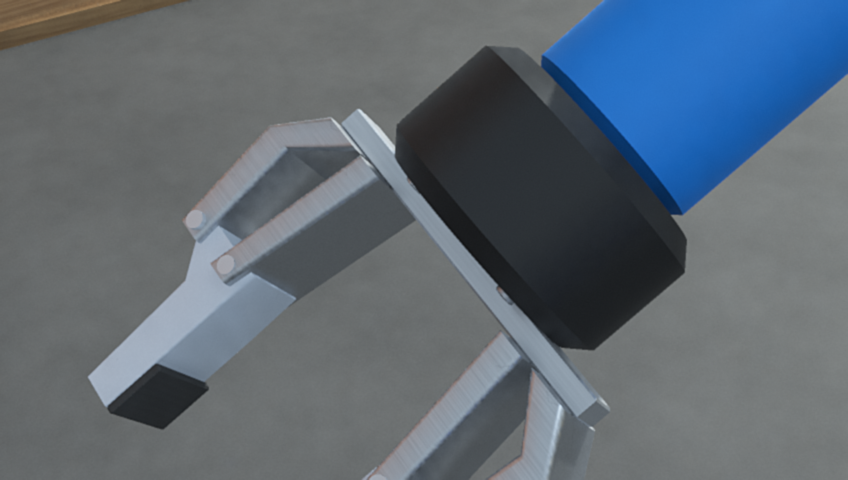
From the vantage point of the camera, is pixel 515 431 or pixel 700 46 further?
pixel 515 431

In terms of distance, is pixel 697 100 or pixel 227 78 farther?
pixel 227 78

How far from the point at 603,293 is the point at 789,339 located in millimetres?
238

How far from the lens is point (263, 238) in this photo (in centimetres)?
29.3

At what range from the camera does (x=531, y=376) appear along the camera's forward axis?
0.261 metres

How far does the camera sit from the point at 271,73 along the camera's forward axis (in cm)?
66.9

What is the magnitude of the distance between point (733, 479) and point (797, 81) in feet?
0.628

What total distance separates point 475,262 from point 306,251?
42 mm

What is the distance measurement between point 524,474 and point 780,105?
0.092 metres

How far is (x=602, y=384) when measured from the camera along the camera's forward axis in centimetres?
46.0

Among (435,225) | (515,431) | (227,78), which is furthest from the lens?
(227,78)

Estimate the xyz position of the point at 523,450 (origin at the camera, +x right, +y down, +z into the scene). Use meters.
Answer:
(0.020, 0.042, 0.257)

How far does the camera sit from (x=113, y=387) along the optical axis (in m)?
0.299

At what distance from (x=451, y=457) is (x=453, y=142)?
2.59 inches

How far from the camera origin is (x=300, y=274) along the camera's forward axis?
1.005ft

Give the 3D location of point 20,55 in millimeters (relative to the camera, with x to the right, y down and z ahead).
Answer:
(-216, -99, 696)

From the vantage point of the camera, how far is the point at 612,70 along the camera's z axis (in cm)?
26.3

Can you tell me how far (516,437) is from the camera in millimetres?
440

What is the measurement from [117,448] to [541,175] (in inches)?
9.52

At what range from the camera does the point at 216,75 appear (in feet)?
2.194

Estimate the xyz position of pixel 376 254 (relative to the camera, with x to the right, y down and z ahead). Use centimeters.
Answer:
(-1.9, 0.6, 53.1)

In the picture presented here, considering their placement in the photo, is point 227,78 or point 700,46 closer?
point 700,46

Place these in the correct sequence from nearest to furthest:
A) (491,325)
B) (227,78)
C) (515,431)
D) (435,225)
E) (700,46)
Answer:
(700,46) < (435,225) < (515,431) < (491,325) < (227,78)
